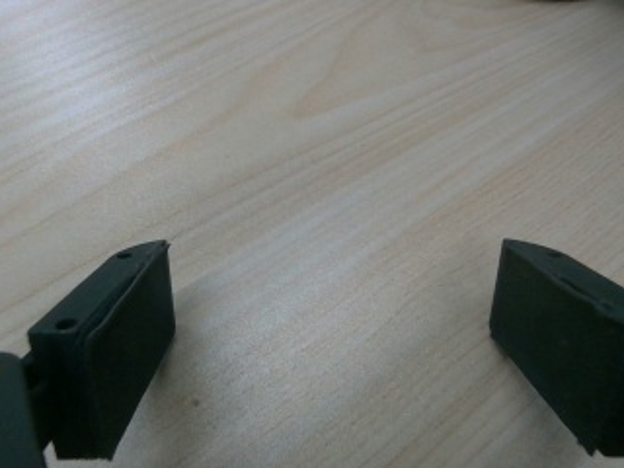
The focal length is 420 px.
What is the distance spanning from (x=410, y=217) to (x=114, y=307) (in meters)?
0.086

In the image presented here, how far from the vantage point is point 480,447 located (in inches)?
3.80

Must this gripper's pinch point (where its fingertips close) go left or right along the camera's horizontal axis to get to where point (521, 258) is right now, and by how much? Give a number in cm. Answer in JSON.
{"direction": "right", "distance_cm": 3.4}

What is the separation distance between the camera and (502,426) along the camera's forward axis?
99 millimetres

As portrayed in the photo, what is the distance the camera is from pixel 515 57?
0.528ft

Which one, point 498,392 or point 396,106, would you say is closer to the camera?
point 498,392

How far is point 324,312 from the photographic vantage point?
0.111 meters

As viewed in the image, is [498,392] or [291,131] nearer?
[498,392]

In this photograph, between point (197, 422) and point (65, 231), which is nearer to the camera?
point (197, 422)

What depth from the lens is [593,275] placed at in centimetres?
7.5

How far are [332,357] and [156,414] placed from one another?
4.3 cm

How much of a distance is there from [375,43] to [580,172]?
0.085 m

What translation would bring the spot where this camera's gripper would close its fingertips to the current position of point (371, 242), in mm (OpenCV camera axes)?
(10, -5, 7)

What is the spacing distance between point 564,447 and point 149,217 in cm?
12.1

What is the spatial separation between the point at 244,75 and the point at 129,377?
0.376 ft

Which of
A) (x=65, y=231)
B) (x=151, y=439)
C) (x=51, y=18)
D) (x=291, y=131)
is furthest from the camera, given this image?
(x=51, y=18)

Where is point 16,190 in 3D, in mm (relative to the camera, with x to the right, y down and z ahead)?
(-90, -13, 125)

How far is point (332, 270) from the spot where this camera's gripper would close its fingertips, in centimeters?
0.4

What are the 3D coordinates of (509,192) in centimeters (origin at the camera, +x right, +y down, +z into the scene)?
(6.1, -1.3, 13.1)

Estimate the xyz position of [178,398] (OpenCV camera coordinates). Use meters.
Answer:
(-0.032, 0.039, 0.099)

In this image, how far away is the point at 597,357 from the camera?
67 millimetres

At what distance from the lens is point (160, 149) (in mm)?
134

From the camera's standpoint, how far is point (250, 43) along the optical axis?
6.27 inches

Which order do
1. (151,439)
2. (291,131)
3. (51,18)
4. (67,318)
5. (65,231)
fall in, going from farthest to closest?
1. (51,18)
2. (291,131)
3. (65,231)
4. (151,439)
5. (67,318)

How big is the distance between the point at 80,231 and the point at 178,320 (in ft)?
0.135

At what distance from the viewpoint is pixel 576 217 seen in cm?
12.8

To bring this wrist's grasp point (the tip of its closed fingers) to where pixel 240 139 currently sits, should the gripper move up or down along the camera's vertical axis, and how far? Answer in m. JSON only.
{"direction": "up", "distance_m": 0.038}
